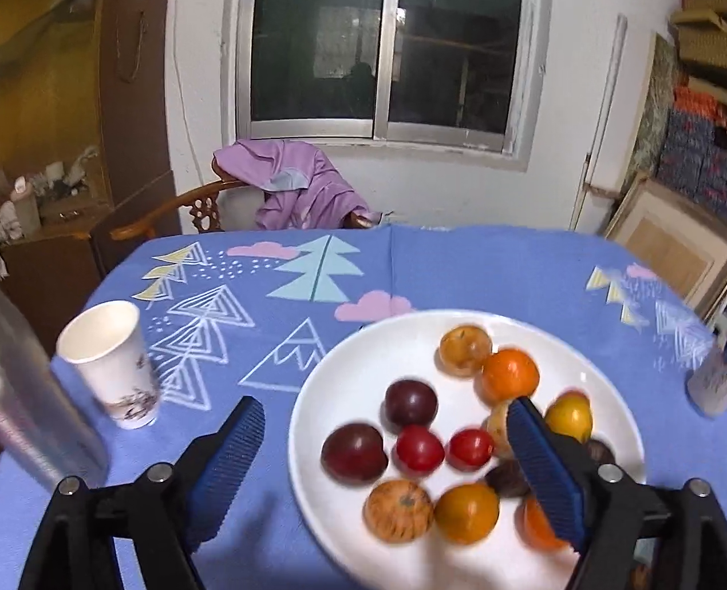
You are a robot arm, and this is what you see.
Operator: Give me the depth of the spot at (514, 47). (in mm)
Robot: roughly 1048 mm
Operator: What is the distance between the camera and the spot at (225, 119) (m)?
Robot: roughly 1.125 m
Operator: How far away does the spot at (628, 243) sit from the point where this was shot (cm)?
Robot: roughly 113.9 cm
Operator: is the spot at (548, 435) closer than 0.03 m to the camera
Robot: no
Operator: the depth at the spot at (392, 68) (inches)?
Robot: roughly 44.2 in
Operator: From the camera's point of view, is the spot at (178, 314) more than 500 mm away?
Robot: no
